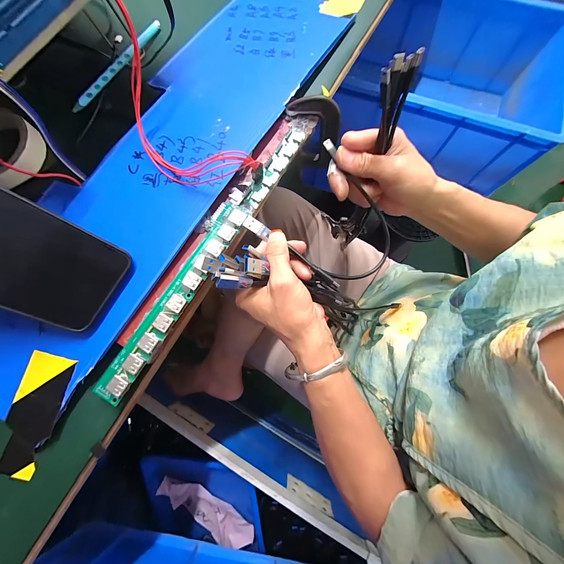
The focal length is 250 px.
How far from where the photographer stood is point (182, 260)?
0.767 feet

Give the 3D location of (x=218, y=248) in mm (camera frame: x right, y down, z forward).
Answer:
(-58, -31, 228)

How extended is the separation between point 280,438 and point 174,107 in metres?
0.693

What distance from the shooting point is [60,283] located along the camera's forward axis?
200 millimetres

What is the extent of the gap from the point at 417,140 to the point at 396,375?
0.471m

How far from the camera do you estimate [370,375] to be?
343 mm

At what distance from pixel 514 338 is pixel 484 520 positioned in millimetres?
113

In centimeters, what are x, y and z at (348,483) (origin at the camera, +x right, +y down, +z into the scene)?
(5.8, 17.4, 21.5)

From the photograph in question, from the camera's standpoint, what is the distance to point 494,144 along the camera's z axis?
0.459 m

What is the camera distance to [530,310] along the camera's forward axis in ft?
0.659

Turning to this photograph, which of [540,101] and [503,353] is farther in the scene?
[540,101]

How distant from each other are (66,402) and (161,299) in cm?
11.0

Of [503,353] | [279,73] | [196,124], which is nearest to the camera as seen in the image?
[503,353]

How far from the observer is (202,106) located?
26.5 centimetres

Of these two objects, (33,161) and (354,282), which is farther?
(354,282)

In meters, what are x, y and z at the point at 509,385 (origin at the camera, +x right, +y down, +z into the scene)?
(0.146, 0.066, 0.159)

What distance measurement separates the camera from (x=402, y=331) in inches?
13.43

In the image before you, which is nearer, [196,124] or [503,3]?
[196,124]

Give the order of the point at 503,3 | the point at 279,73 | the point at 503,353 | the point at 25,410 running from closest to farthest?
the point at 503,353 → the point at 25,410 → the point at 279,73 → the point at 503,3

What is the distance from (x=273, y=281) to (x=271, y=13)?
34.9 cm

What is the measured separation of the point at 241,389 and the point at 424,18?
0.923 m

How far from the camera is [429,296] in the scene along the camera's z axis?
0.347 m

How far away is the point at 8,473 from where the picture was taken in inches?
8.02
